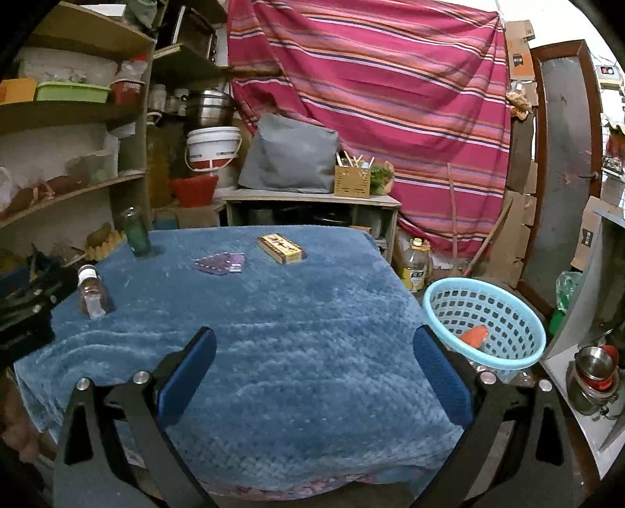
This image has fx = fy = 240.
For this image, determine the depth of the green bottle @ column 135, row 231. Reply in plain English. Seen from the camera, the green bottle @ column 135, row 231 lies at a depth of 17.2 inches.
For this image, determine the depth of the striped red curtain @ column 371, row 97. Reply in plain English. Seen from the camera, the striped red curtain @ column 371, row 97 lies at a depth of 43.6 inches.
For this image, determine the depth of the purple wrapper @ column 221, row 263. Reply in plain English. Seen from the camera, the purple wrapper @ column 221, row 263 lies at a depth of 18.4 inches.
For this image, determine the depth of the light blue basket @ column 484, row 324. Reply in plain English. Seen from the camera, the light blue basket @ column 484, row 324 lies at a depth of 16.1 inches.
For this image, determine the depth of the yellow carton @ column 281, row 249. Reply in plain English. Seen from the camera, the yellow carton @ column 281, row 249 lies at a depth of 19.9 inches.
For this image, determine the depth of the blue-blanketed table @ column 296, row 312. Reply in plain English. Seen from the camera, the blue-blanketed table @ column 296, row 312 lies at a depth of 13.2 inches.
